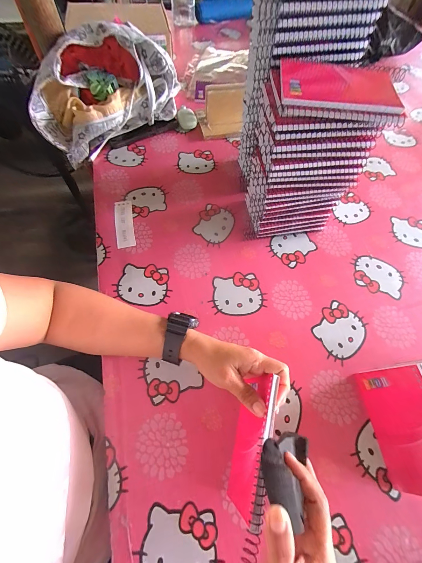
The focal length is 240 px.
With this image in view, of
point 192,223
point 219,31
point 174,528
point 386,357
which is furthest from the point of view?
point 219,31

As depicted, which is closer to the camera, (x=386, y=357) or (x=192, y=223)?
(x=386, y=357)

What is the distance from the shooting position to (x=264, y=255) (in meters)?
0.423

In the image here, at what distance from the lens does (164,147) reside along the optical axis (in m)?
0.537

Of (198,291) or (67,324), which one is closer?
(67,324)

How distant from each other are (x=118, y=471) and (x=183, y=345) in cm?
16.5

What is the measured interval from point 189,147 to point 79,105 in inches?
9.29

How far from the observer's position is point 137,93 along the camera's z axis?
1.704ft

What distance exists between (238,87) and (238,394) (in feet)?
1.997

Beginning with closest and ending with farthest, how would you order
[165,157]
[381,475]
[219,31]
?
[381,475] → [165,157] → [219,31]

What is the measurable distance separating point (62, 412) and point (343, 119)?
0.441 metres

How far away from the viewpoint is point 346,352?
1.157 ft

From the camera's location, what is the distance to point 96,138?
0.508 m

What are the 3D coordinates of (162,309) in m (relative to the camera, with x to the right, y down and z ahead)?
(-0.076, 0.044, 0.371)

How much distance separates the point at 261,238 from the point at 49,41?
0.581 metres

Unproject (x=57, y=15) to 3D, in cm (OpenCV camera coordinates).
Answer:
(-29.8, -51.4, 46.0)

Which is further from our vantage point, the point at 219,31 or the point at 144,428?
the point at 219,31

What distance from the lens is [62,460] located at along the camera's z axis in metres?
0.242

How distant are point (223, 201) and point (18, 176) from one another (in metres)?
1.617

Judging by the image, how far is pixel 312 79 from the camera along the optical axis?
391 millimetres

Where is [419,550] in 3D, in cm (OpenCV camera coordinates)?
(22.9, 29.5, 26.1)

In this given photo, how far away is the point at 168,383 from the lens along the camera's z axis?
32.6 centimetres

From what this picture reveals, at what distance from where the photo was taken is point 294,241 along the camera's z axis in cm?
43.6
